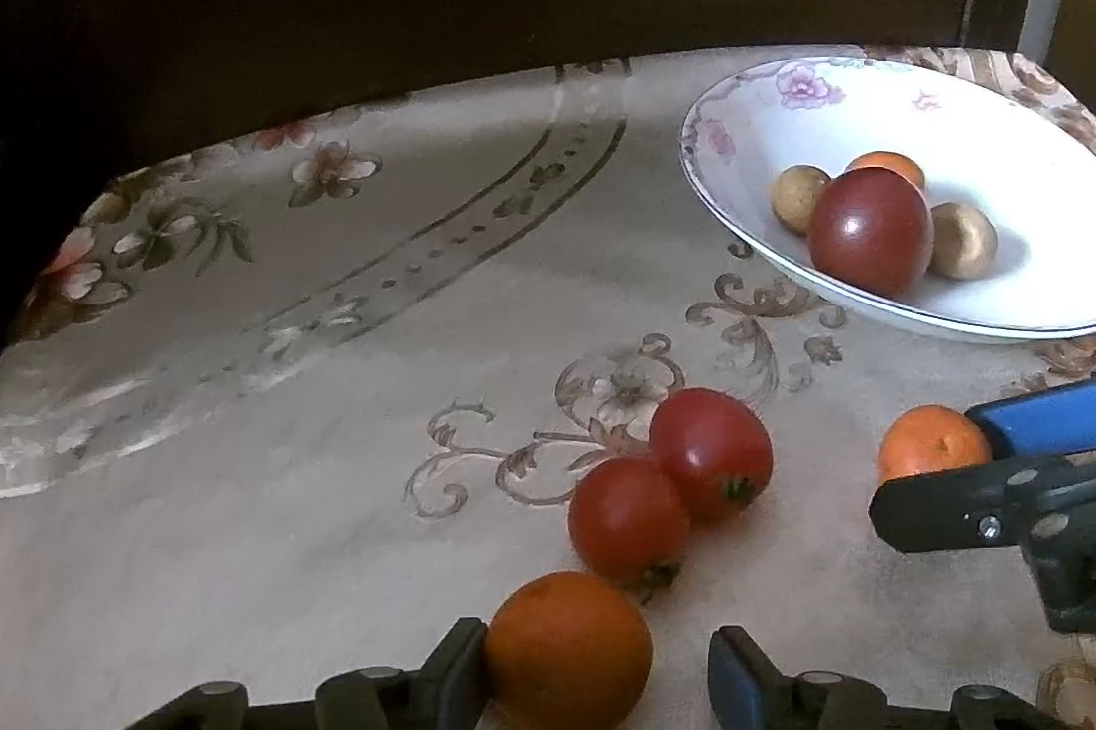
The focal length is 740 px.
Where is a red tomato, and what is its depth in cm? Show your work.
Position in the image: (709, 444)
Endpoints: (675, 392), (749, 503)
Span in pixels = sqrt((749 - 675)**2 + (503 - 392)**2) = 133 px
True span ~ 3.1 cm
Distance = focal length * true span / span in pixels = 740 * 3.1 / 133 = 17.2 cm
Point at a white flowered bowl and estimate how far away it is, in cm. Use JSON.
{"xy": [1073, 265], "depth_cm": 21.7}
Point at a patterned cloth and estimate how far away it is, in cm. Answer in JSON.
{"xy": [302, 400], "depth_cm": 20.1}
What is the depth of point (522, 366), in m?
0.209
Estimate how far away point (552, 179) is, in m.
0.265
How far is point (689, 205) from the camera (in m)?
0.255
